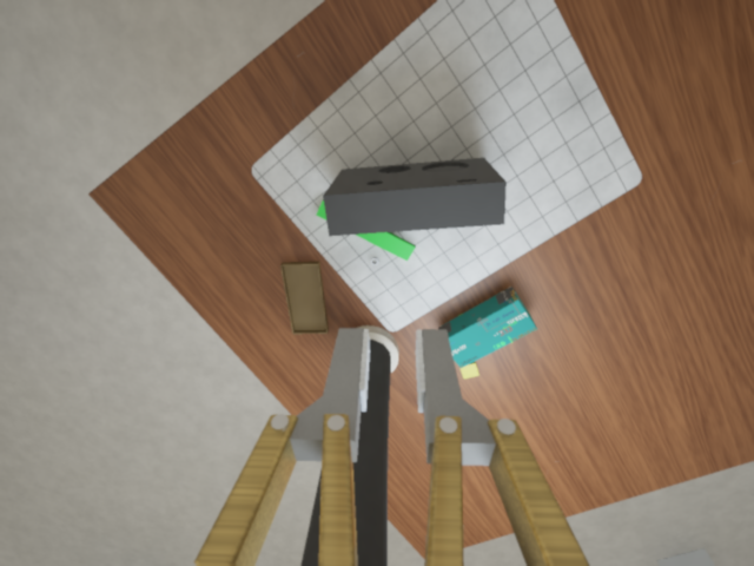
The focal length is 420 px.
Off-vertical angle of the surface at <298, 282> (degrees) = 90
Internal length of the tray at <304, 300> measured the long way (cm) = 11
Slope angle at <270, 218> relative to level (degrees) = 0
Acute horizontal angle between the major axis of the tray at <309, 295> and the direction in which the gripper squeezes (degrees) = 87
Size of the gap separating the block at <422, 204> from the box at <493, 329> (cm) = 14
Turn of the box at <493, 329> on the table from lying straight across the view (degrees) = 37
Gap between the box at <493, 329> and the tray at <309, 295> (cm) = 17
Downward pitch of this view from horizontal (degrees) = 63
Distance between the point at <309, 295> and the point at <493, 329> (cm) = 27
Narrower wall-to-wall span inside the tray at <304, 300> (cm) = 5
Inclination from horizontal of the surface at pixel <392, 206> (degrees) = 0
